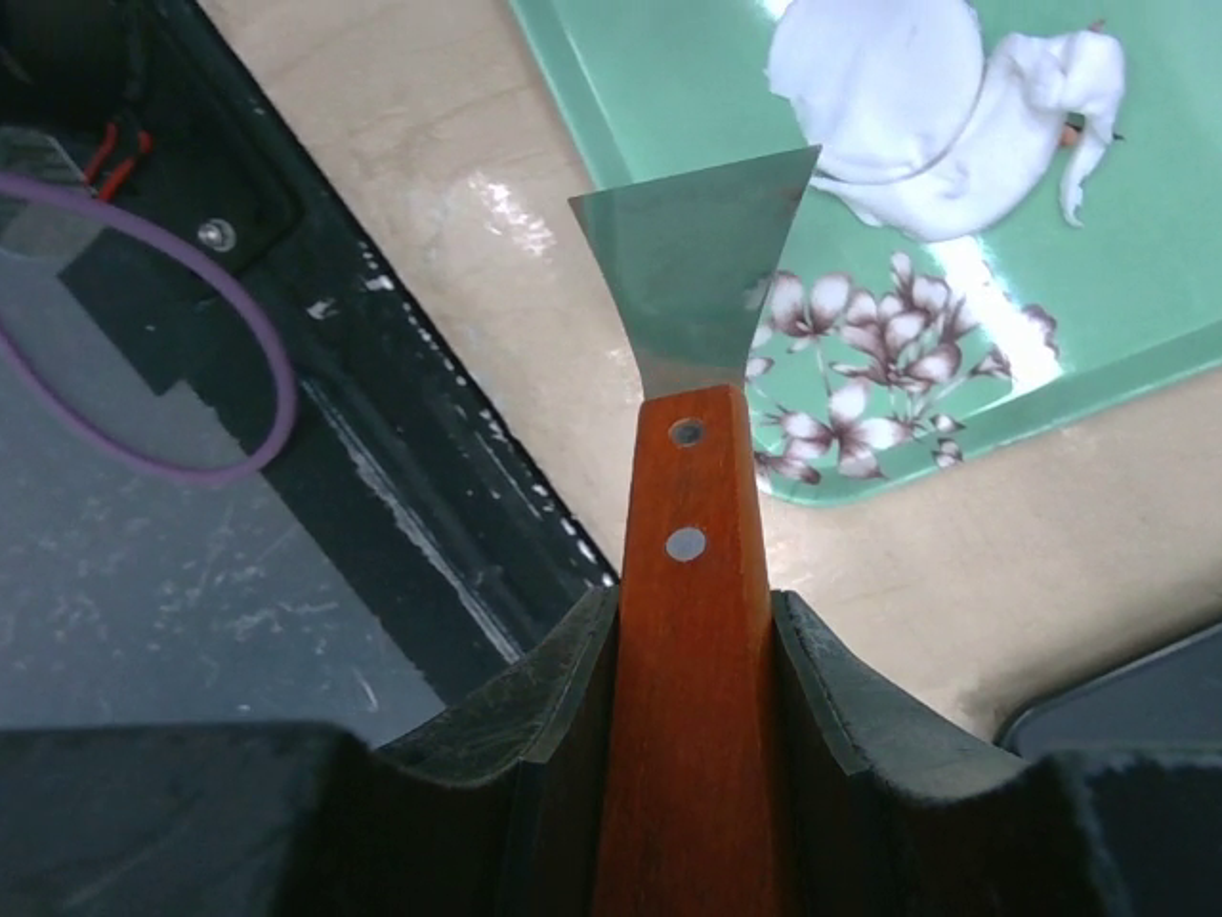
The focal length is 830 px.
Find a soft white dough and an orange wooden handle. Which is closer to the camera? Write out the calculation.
Soft white dough: pixel (871, 58), depth ≈ 28.9 cm
Orange wooden handle: pixel (697, 812), depth ≈ 9.4 cm
Depths: 9.4 < 28.9
Closer to the camera: orange wooden handle
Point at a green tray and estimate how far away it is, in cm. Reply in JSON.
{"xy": [1221, 256], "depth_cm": 29.9}
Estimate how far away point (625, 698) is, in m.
0.109
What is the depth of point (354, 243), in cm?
34.5
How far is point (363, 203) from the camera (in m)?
0.342
